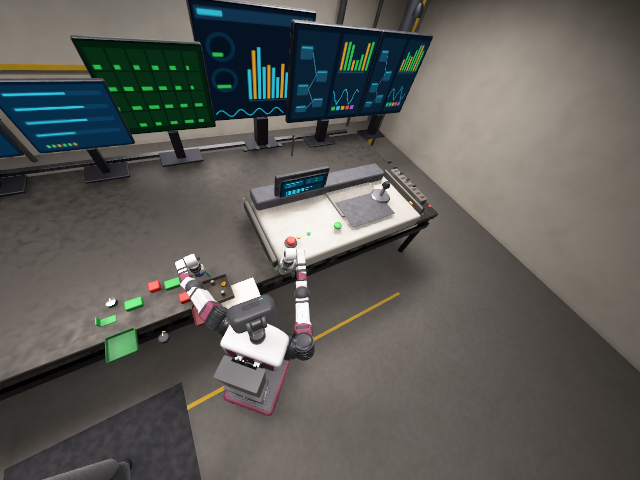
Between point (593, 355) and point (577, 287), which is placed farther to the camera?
point (577, 287)

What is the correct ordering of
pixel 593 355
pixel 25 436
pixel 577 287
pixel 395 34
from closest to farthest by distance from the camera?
pixel 25 436, pixel 395 34, pixel 593 355, pixel 577 287

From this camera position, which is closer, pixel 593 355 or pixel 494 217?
pixel 593 355

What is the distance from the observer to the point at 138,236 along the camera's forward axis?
5.626ft

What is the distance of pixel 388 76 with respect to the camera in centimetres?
257.4

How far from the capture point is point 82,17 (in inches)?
90.40

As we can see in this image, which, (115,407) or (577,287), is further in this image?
(577,287)

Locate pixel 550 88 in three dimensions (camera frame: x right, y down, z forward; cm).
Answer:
(260.2, -171.0, 261.0)

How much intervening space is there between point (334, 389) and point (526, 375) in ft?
6.739

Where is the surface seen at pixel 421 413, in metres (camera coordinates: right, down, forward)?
(0.891, 1.523, 2.029)

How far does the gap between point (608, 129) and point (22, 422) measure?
5545 millimetres

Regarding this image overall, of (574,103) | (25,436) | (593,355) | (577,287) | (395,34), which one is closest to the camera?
(25,436)

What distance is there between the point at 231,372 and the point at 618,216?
3.924 metres

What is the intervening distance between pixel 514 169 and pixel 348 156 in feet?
7.517

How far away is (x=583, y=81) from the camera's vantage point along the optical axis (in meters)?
2.394

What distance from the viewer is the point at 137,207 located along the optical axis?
73.23 inches

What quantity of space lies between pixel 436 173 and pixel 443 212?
83.6 cm

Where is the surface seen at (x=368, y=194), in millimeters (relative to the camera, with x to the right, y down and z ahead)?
(464, -435, 2210)

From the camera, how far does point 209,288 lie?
5.166 feet

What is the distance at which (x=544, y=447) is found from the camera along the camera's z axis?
2.046m

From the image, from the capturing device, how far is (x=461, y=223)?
364.1cm

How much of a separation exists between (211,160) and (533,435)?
397.9cm

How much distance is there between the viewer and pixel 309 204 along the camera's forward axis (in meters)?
2.032
